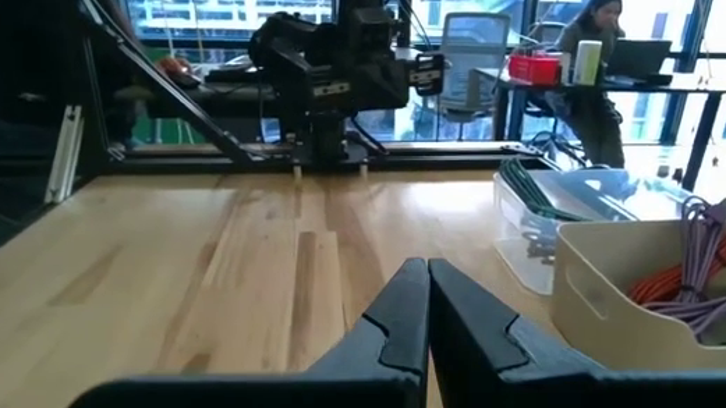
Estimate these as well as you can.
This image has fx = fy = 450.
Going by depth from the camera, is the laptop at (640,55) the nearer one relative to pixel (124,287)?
No.
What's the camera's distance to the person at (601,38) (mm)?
Roughly 2443 mm.
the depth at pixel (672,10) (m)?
Approximately 3.538 m.
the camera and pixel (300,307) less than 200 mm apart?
No.
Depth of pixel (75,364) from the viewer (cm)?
Roughly 34.2 cm from the viewpoint.
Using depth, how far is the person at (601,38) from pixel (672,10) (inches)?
The distance is about 69.6 in.
